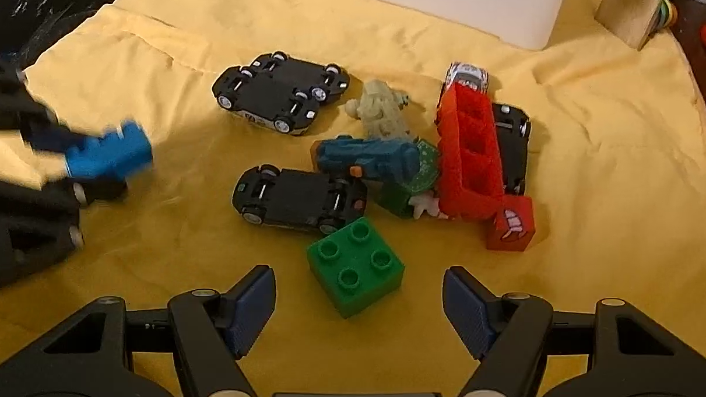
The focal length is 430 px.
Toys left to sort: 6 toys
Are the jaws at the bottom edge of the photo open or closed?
The jaws are open.

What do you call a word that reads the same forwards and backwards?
a palindrome

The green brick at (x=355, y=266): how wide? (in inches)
~1.3 inches.

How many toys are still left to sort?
6 toys

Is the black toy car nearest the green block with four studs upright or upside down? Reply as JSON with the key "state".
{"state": "upside down"}

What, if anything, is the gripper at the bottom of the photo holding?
nothing

